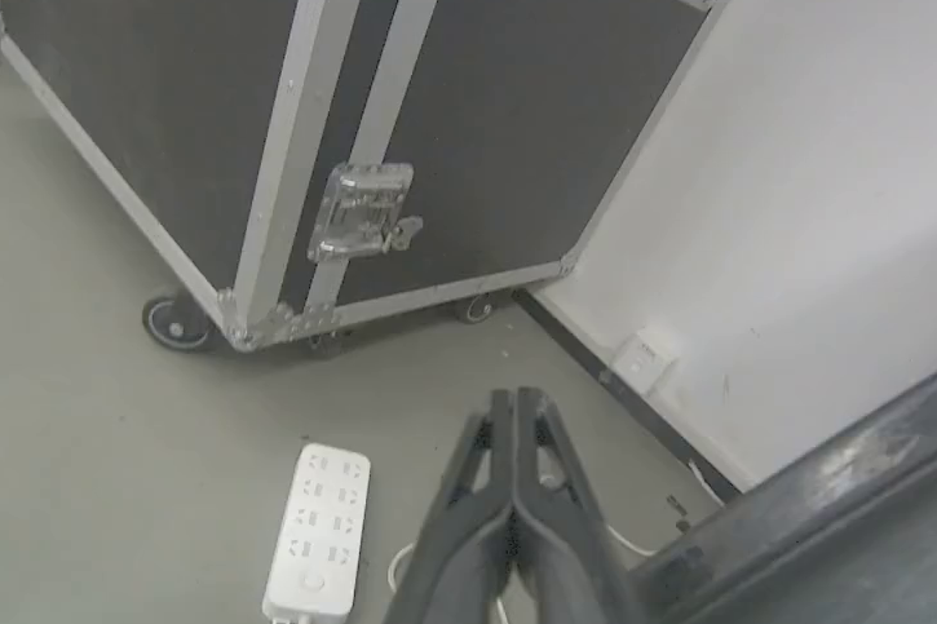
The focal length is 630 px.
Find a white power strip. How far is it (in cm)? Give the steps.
Location: (318, 532)
Edge pixels: (280, 533), (359, 550)
Span in the image = √((359 - 280)² + (550 - 533)²) = 81 px
Physical span ≈ 9.6 cm
Depth = focal length · physical span / span in the image = 630 · 9.6 / 81 = 74.7 cm
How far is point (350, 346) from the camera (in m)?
1.09
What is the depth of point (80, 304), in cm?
91.0
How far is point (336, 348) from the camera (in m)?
1.06
